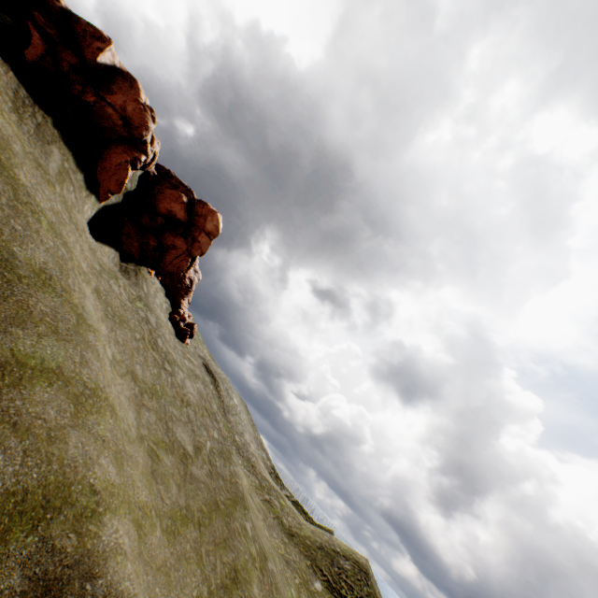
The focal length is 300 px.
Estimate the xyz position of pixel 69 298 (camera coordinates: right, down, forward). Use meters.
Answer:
(-8.19, -0.02, 10.67)

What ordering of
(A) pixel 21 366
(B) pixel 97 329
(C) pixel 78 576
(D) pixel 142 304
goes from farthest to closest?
(D) pixel 142 304
(B) pixel 97 329
(A) pixel 21 366
(C) pixel 78 576

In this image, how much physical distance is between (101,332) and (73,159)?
9386mm

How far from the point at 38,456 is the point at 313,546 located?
114 ft

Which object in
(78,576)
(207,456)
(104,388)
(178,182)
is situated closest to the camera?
(78,576)

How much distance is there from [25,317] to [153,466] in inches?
336

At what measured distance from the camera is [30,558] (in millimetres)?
6055

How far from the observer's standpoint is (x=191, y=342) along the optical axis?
2792cm

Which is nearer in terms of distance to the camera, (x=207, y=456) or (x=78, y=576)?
(x=78, y=576)

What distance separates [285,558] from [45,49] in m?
38.8

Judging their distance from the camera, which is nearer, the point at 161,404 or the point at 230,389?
the point at 161,404

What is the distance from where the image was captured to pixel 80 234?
1491 centimetres

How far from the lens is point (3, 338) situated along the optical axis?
7605 mm

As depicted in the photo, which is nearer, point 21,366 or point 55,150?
point 21,366

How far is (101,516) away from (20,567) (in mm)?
2039

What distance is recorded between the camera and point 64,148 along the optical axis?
48.6 feet

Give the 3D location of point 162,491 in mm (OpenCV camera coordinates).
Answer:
(-5941, 8374, 12977)

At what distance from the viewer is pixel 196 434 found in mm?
19047

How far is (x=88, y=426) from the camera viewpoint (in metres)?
9.02

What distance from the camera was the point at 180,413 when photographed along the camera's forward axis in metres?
18.4

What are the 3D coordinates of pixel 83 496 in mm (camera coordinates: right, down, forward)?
(-5492, 5040, 7625)

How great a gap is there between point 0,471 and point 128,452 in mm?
5299

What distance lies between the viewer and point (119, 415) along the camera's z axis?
11555 millimetres
